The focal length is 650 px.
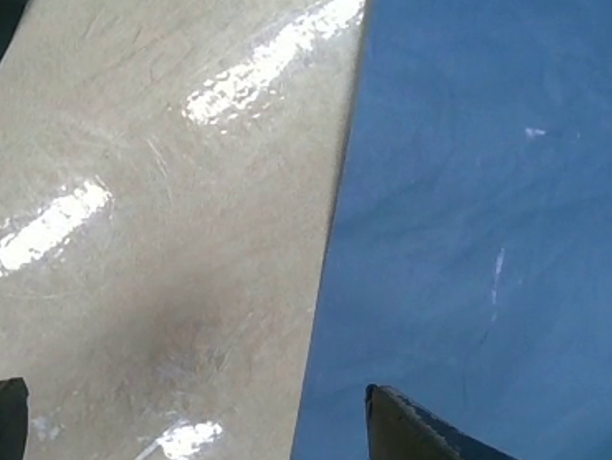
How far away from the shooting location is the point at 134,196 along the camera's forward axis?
232 mm

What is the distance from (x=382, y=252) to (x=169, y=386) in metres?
0.095

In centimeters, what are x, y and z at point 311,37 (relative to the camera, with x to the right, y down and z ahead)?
(0.1, -6.9, 24.2)

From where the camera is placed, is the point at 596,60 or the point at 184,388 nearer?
the point at 184,388

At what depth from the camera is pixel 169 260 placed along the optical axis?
235mm

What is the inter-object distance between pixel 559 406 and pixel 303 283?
115 millimetres

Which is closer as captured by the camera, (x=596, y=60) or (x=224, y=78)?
(x=224, y=78)

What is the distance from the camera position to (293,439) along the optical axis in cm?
24.5

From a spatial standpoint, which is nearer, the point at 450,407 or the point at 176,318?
the point at 176,318

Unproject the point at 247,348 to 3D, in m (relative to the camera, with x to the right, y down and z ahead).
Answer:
(-0.022, 0.045, 0.241)

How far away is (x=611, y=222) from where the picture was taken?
265mm

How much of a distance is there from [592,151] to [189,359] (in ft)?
0.568

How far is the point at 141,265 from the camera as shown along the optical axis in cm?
23.3

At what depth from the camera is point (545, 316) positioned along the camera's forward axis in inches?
10.29

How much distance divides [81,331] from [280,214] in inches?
3.37

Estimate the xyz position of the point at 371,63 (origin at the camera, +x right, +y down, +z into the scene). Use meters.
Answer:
(0.023, -0.060, 0.246)

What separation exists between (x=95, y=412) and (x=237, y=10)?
0.513 ft

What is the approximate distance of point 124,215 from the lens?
231 millimetres

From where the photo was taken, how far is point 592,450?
0.266 m

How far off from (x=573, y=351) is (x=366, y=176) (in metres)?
0.109

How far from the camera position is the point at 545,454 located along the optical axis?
0.263 metres
